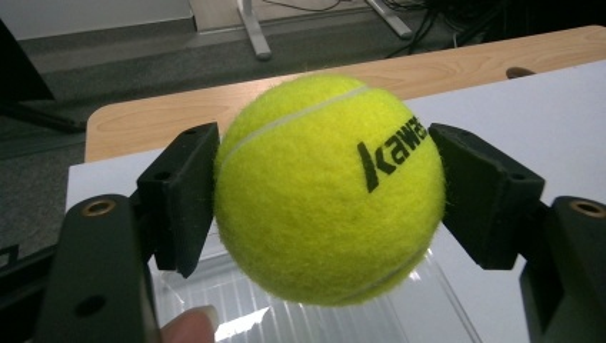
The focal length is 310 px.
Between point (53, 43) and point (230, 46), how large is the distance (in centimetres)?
83.1

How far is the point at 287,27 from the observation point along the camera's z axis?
1.707 metres

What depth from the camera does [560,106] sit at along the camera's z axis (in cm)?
36.6

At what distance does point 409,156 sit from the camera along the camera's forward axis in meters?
0.083

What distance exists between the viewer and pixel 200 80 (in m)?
1.393

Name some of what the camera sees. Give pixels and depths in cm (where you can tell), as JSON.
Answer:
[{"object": "yellow tennis ball", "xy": [329, 189], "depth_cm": 7.6}, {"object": "clear plastic tray", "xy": [429, 315]}]

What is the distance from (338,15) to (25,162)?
1.664 m

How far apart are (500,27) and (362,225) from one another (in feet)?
5.494

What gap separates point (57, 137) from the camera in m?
1.158

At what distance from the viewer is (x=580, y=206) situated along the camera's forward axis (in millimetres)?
73

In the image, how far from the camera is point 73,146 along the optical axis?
3.748ft

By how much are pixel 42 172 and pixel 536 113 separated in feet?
4.510

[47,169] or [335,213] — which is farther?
[47,169]

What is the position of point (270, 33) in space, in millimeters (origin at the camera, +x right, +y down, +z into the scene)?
(-174, -743, 1662)

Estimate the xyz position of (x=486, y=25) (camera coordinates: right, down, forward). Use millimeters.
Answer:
(838, -671, 1406)

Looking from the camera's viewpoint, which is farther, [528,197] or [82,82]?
[82,82]

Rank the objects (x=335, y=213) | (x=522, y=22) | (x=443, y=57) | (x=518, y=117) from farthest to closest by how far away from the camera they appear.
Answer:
(x=522, y=22) > (x=443, y=57) > (x=518, y=117) > (x=335, y=213)

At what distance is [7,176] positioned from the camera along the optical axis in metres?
1.046
